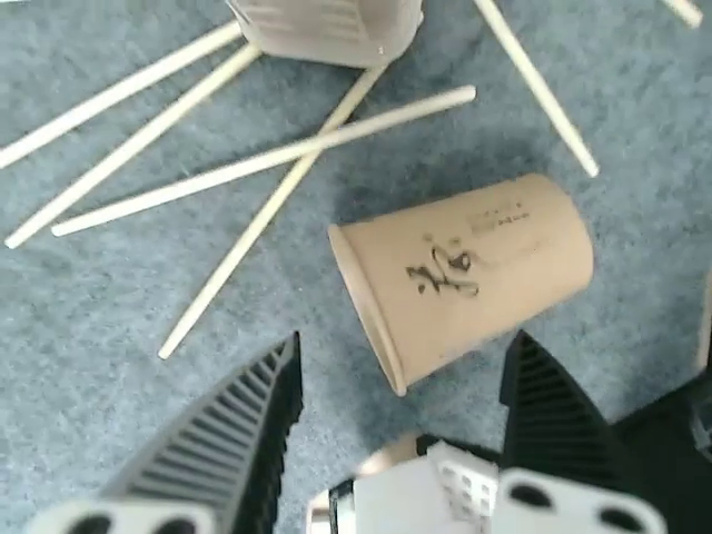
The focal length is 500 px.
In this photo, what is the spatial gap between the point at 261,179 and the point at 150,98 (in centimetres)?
6.1

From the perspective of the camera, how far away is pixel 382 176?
0.755ft

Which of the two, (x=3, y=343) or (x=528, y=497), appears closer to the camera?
(x=528, y=497)

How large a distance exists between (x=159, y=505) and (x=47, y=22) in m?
0.23

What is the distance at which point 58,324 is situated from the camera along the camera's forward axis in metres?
0.25

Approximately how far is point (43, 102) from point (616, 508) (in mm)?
264

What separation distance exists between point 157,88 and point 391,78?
10.4 centimetres

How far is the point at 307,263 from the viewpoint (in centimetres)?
24.5

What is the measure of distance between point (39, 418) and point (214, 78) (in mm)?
198

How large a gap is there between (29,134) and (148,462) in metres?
0.21

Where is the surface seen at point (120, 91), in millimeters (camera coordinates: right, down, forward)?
(-106, -81, 228)

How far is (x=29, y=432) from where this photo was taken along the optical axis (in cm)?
26.7

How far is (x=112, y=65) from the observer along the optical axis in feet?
0.74

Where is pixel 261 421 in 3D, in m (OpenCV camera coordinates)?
(-0.018, 0.029, 0.097)

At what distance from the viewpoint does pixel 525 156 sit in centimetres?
22.7

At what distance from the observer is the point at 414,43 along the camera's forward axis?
21.5 cm

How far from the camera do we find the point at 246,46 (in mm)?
220

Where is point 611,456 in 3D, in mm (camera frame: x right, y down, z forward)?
(43, 31, 84)

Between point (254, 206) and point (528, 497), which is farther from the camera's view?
point (254, 206)

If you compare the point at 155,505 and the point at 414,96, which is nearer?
the point at 155,505

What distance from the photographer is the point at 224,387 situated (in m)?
0.11
